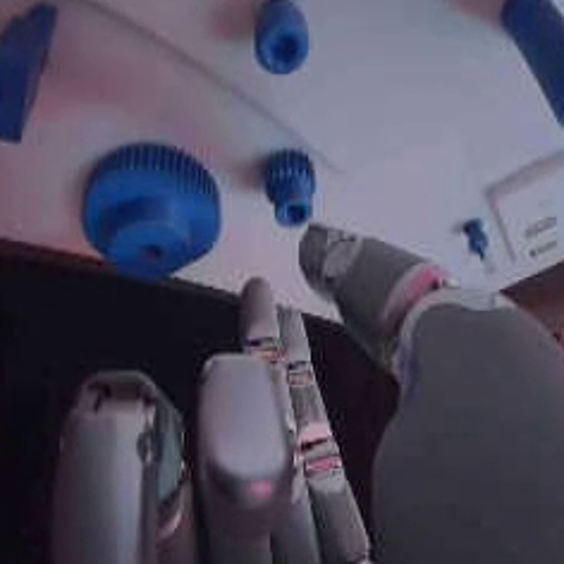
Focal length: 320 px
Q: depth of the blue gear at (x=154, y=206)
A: 0.128 m
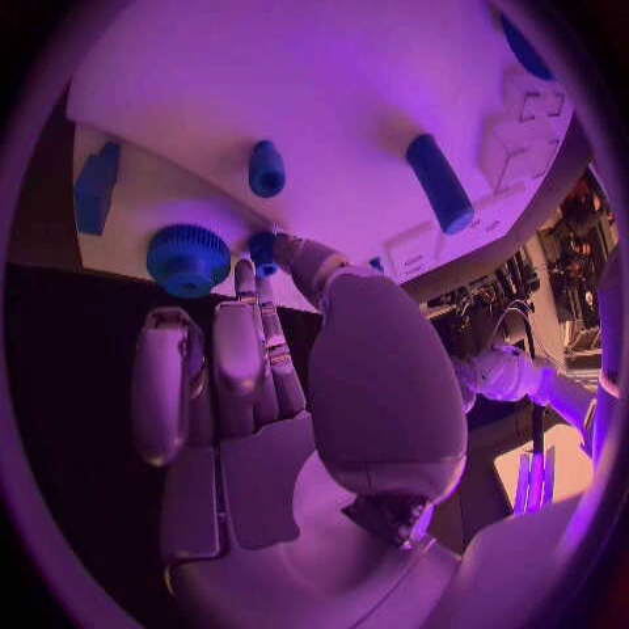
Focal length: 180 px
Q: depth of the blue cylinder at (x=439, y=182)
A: 0.053 m
